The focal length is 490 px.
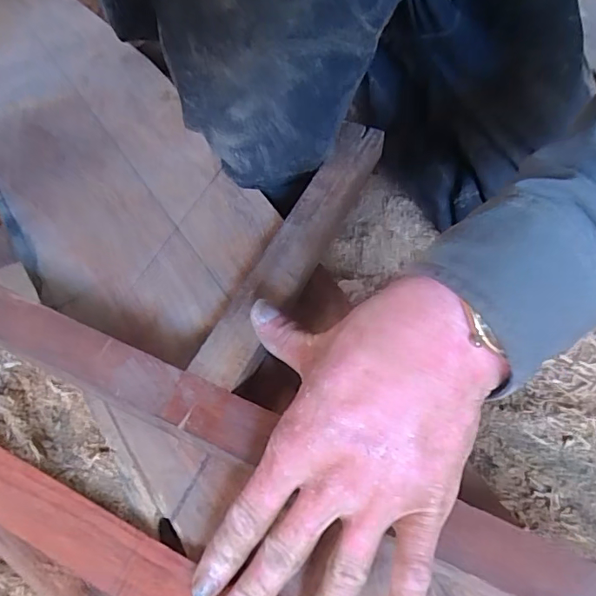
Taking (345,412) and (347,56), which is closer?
(345,412)

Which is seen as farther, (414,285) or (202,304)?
(202,304)

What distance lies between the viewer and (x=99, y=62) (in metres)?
0.50

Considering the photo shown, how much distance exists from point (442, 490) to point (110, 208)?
12.41 inches

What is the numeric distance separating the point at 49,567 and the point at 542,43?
611 millimetres

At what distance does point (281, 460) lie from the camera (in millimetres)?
214

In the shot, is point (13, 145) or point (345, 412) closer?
point (345, 412)

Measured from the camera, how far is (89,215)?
38.3 centimetres

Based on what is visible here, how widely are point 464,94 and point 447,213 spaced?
0.14 meters

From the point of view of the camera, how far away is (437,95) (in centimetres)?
48.5

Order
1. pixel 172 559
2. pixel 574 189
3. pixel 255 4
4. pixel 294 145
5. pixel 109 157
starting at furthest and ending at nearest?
1. pixel 109 157
2. pixel 294 145
3. pixel 172 559
4. pixel 255 4
5. pixel 574 189

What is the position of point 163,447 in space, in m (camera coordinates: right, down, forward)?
(-0.078, 0.087, 0.284)

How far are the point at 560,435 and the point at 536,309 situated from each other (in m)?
0.31

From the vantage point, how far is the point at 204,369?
0.930 feet

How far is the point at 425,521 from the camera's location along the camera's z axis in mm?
208

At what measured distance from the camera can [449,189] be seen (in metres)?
0.53

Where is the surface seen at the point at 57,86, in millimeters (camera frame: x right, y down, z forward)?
(-238, -209, 482)

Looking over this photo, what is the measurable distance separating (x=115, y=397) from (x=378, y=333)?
0.16m

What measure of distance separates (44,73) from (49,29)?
78 mm

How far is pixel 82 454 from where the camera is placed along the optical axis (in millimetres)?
458

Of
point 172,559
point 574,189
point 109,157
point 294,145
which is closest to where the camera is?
point 574,189

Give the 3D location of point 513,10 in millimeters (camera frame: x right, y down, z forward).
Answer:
(186, -248, 420)

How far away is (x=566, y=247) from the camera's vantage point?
188mm
